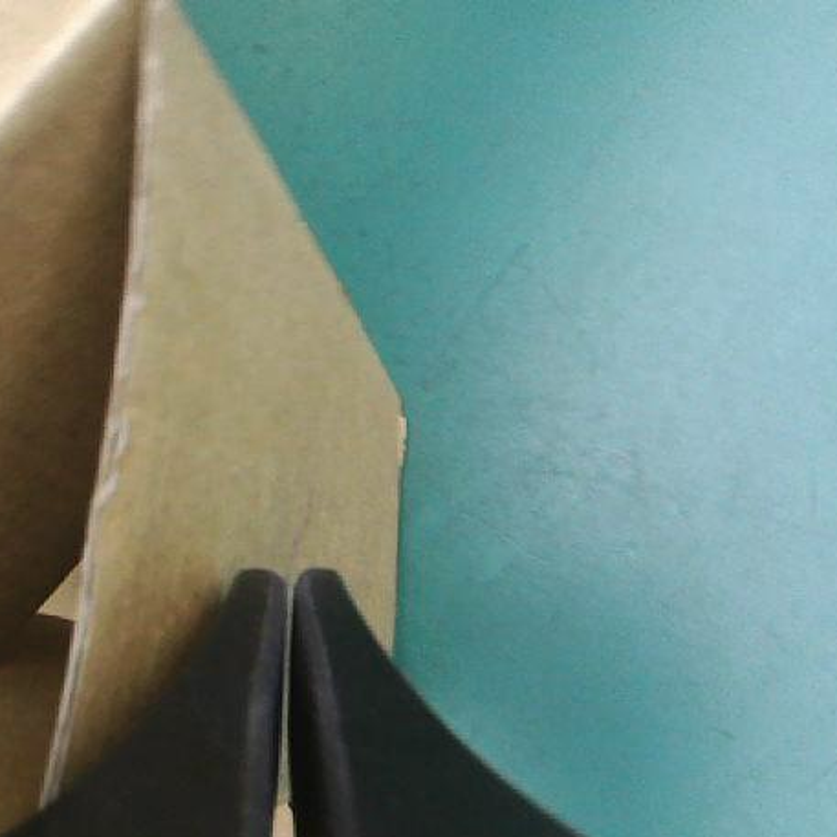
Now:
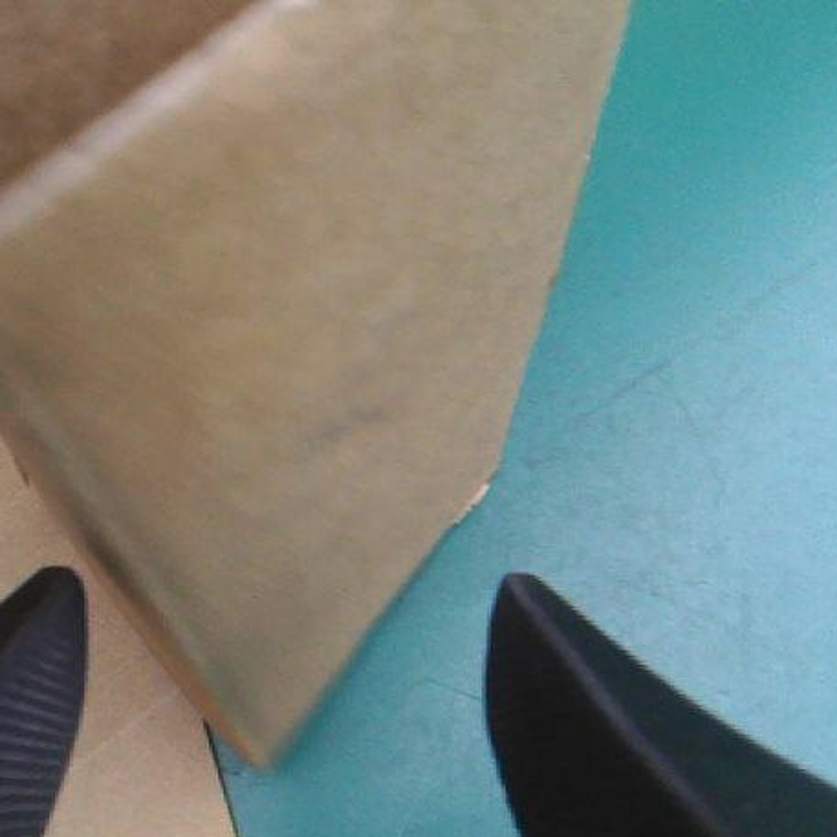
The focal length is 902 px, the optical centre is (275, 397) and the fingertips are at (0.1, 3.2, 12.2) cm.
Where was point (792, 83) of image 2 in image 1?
out of view
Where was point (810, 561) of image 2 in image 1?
[684, 402]
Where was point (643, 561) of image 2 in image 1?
[540, 445]
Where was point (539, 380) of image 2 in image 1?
[414, 300]
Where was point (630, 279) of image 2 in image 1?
[469, 173]
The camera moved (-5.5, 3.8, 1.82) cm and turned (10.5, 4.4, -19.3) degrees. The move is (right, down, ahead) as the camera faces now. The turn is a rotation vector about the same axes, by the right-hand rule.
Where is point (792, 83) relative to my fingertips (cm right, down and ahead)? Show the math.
In image 1: out of view, so can't triangulate
Estimated depth ≈ 29.0 cm
Right of the camera ≈ 16.4 cm
Down from the camera ≈ -10.0 cm
Offset = (right, down, depth) - fingertips = (16.4, -10.0, 29.0) - (0.1, 3.2, 12.2) = (16.3, -13.2, 16.8) cm
Would closing now pinch that exact spot? no
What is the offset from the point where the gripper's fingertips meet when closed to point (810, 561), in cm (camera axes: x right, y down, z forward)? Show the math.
In image 1: (684, 402)
Lens distortion: small
With the camera's turn undone = (684, 402) rotated by (-10.5, -4.4, 19.3) degrees = (563, 688)
Parallax in x = 563 - 810 = -247 px
Pixels from centre = 563 - 275 = 288 px
Depth = (focal length * move right - pixels from centre * move ahead) / parallax = (902 * (-5.5) - 288 * 1.82) / (-247) = (-4961 - 524.16) / (-247) = -5485.16 / (-247) = 22.2 cm
Right of the camera ≈ 13.0 cm
Down from the camera ≈ 4.0 cm
Offset = (right, down, depth) - fingertips = (13.0, 4.0, 22.2) - (0.1, 3.2, 12.2) = (12.9, 0.8, 10.0) cm
Would closing now pinch that exact spot? no
